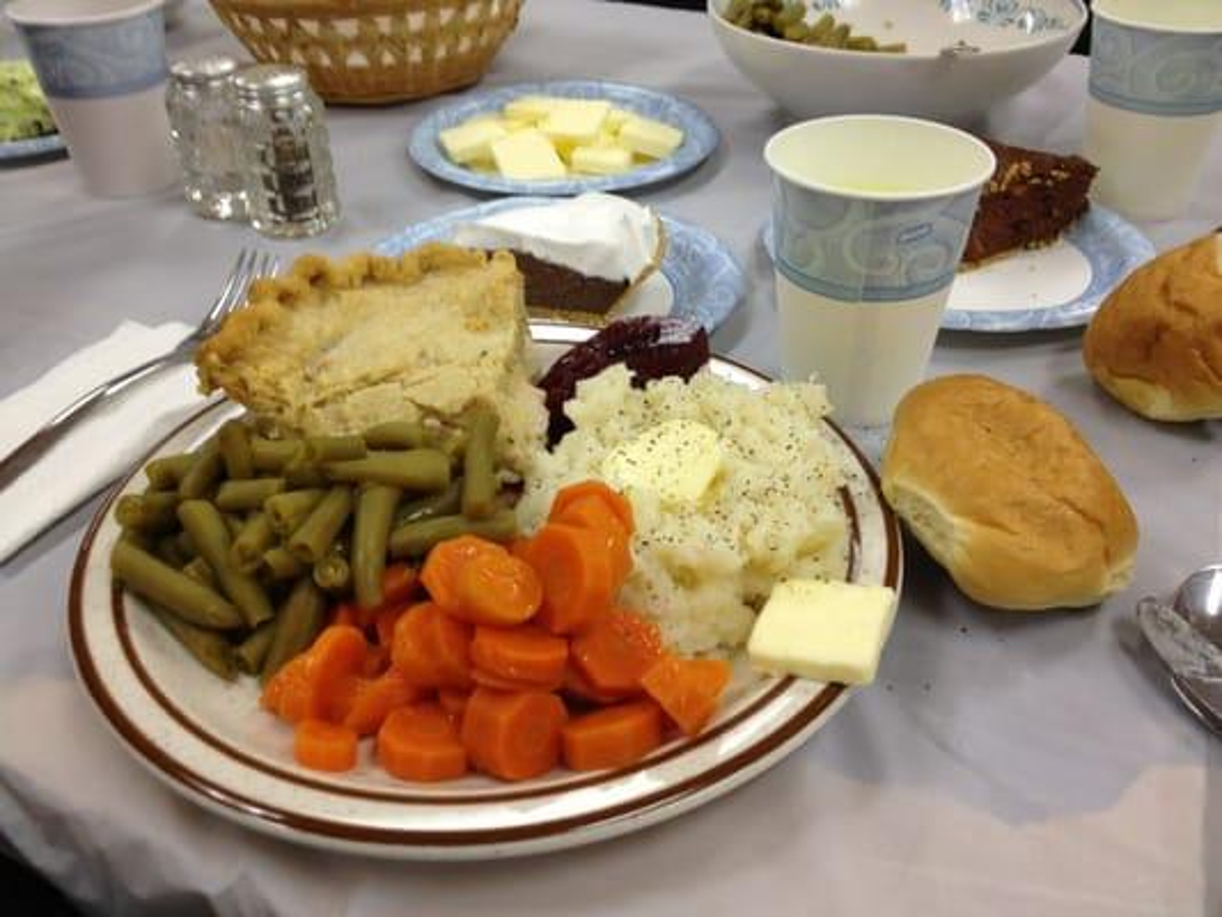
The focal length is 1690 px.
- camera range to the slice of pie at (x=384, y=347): 60.1 centimetres
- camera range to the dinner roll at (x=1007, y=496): 51.7 centimetres
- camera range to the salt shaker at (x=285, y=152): 75.9 centimetres
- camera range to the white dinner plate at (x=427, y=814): 44.2 centimetres
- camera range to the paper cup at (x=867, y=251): 57.3 centimetres
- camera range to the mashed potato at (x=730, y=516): 51.3 centimetres
